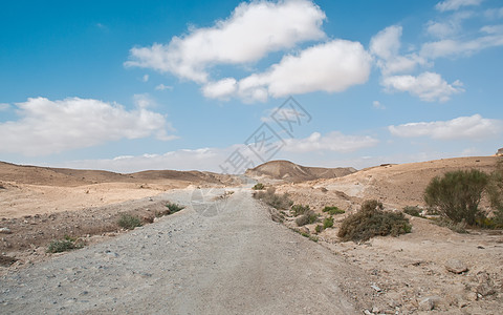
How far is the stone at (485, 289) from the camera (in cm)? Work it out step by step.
Edges: (476, 291), (494, 287)
Real size ≈ 37.7 cm
Size in pixels = √((494 - 476)² + (291 - 287)²) = 18 px
Focal length ≈ 320 px
Depth = focal length · real size / size in pixels = 320 · 37.7 / 18 = 670.2 cm
